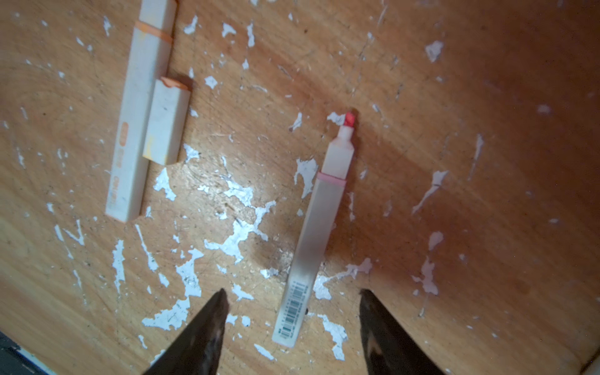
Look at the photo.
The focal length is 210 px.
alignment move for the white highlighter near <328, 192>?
Right: 1.7 cm; up: 4.0 cm

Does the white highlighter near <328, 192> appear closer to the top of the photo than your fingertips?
Yes

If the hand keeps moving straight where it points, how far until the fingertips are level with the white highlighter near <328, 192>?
2.2 cm

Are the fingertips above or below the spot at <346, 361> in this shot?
Above

